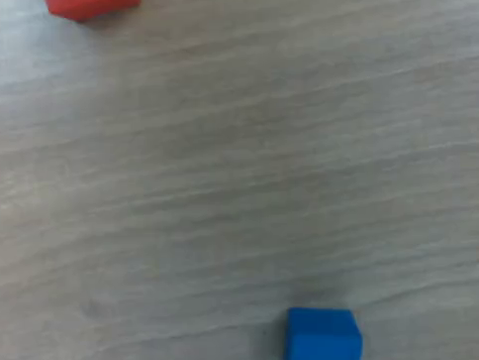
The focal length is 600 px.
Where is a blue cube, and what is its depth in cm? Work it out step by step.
Location: (324, 340)
Edges: (285, 353), (360, 356)
Size in the image = √((360 - 285)² + (356 - 353)²) = 75 px
Real size ≈ 2.6 cm
Depth = focal length · real size / size in the image = 600 · 2.6 / 75 = 20.8 cm
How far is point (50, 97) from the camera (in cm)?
21.9
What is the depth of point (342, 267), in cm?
23.4
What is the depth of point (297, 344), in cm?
21.1
